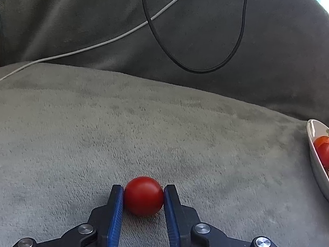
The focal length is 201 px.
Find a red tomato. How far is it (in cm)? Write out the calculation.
Pixel: (143, 195)
Endpoints: (143, 176), (143, 217)
Span in the image = 217 − 176 = 41 px
Physical span ≈ 2.5 cm
Distance = focal length × physical span / span in the image = 201 × 2.5 / 41 = 12.3 cm
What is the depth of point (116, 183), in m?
0.13
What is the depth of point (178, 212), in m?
0.09
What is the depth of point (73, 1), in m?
0.16
